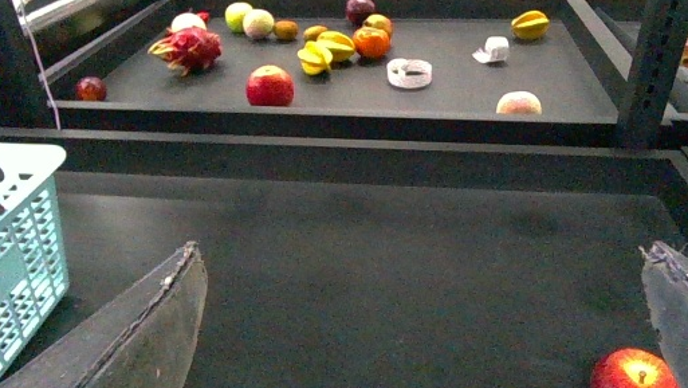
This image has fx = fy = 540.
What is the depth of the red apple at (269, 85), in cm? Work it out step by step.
Real span ~ 9.4 cm
Endpoints: (246, 85), (293, 85)
Apparent span = 293 - 246 = 47 px
Distance from the camera = focal length * real span / apparent span = 540 * 9.4 / 47 = 108.0 cm
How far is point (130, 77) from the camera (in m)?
1.251
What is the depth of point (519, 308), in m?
0.629
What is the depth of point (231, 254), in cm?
71.7
